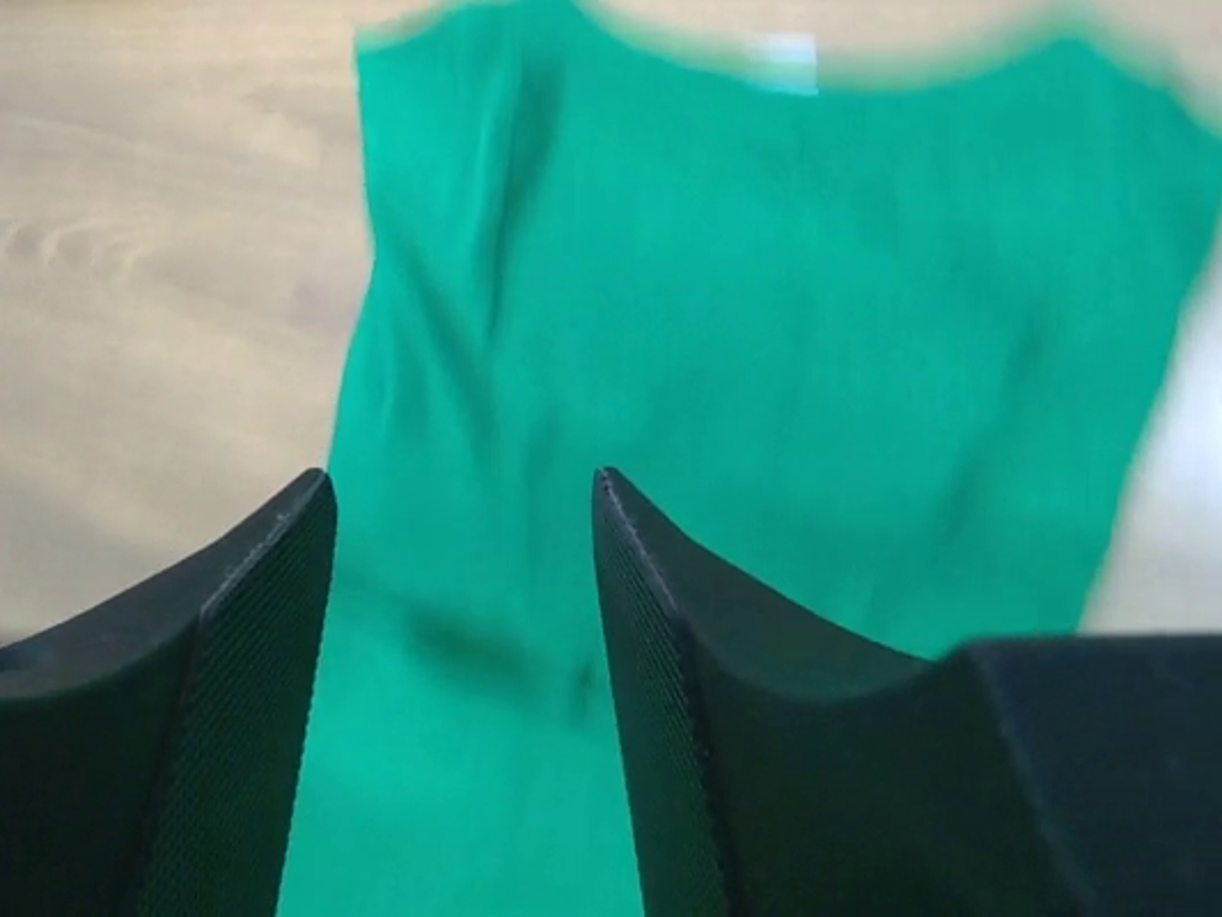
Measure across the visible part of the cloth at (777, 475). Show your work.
Real span ≈ 23.7 cm
Edges: (336, 435), (1115, 506)
Span in pixels = sqrt((1115 - 336)^2 + (506 - 435)^2) = 782 px
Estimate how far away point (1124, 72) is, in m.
0.222
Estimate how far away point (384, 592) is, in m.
0.315
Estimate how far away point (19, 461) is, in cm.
43.5
